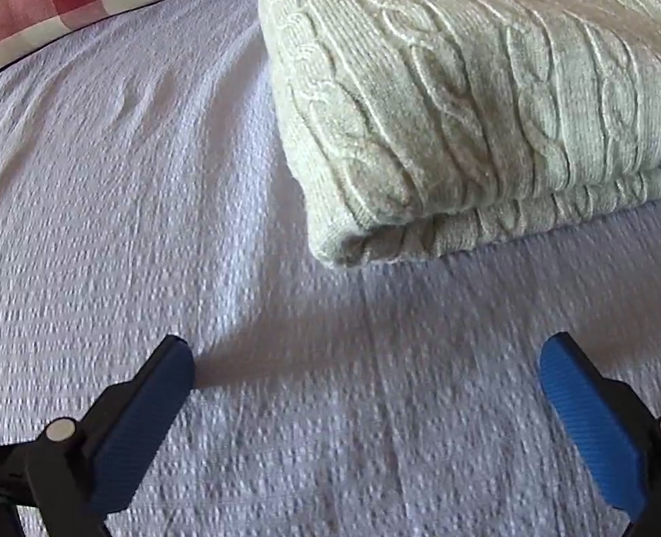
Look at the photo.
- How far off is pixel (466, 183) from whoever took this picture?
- About 0.102 metres
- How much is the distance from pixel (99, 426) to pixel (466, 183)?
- About 0.103 metres
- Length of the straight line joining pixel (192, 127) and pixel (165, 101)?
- About 0.027 metres
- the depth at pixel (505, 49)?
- About 0.092 metres
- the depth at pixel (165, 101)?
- About 0.170 metres
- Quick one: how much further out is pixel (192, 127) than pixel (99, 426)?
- About 0.087 metres
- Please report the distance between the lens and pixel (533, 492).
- About 0.090 metres
